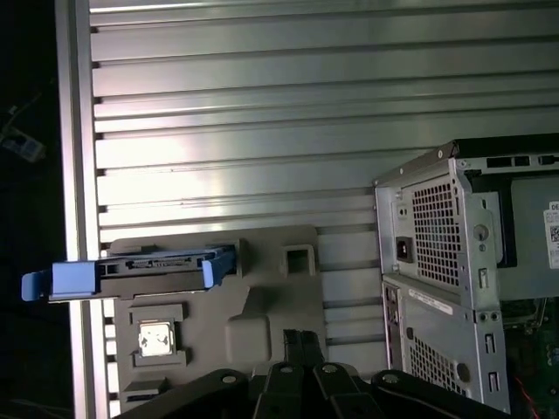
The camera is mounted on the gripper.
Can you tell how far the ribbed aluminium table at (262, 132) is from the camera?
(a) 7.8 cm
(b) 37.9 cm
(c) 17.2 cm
b
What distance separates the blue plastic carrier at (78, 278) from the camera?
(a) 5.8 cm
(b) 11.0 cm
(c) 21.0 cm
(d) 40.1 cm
c
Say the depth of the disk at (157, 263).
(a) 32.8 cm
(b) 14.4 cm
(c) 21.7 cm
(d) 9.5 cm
c
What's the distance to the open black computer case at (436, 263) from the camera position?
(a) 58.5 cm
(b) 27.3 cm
b
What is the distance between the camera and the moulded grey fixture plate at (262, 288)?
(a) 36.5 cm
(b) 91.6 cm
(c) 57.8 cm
a
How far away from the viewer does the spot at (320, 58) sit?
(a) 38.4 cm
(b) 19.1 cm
a
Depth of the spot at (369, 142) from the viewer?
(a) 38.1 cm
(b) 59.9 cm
a
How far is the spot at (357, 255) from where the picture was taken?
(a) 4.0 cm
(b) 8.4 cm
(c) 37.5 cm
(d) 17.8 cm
c
